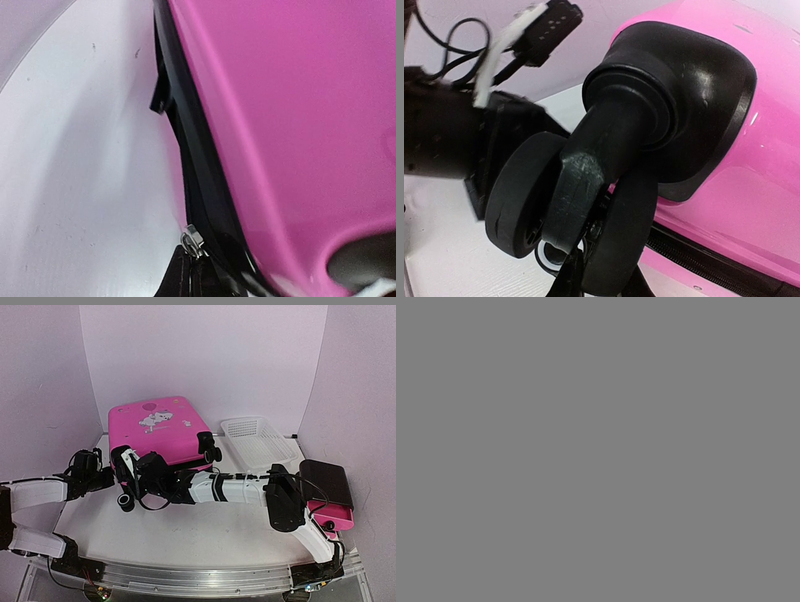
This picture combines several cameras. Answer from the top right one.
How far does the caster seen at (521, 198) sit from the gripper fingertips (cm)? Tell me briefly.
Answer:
The gap between the jaw tips and the caster seen at (521, 198) is about 5.3 cm.
